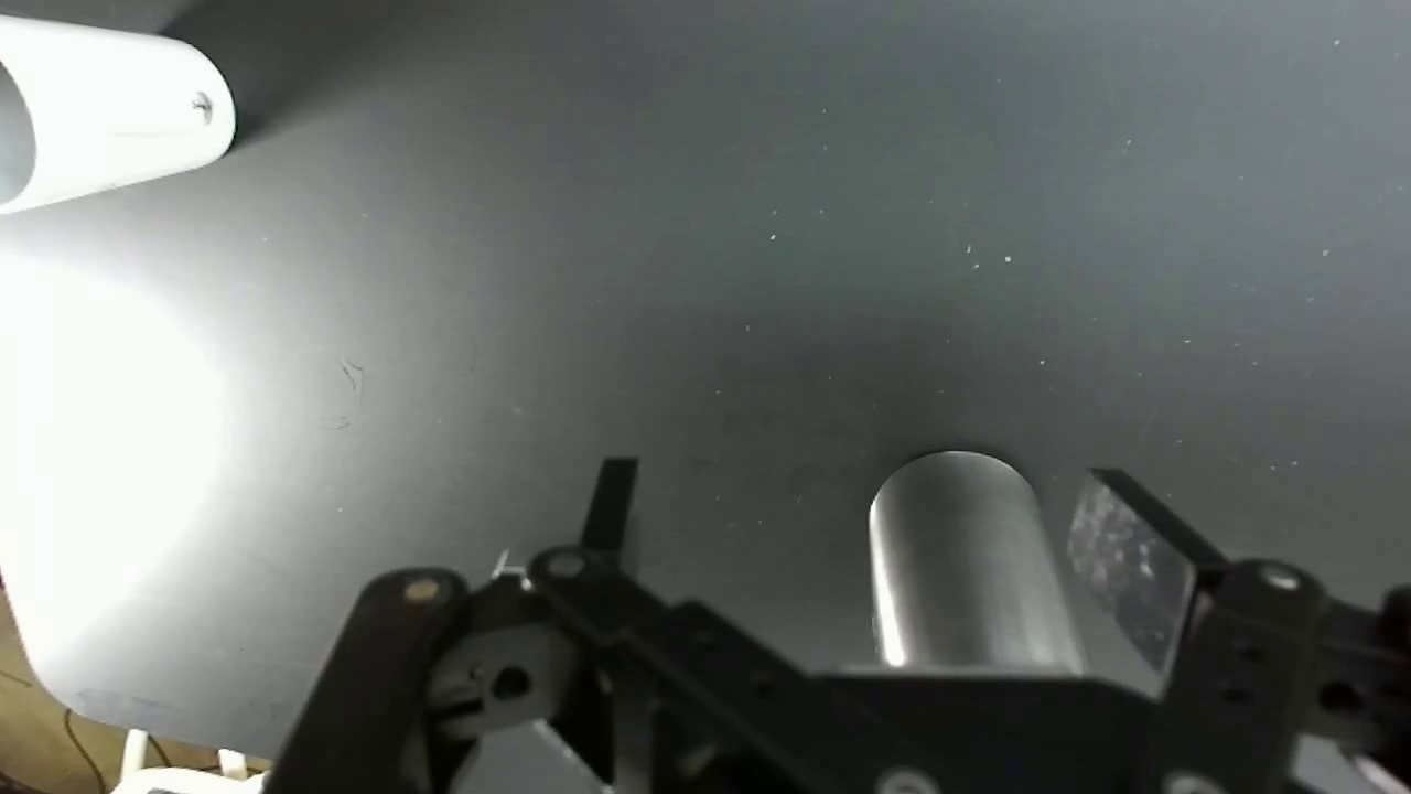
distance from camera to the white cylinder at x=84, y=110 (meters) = 0.349
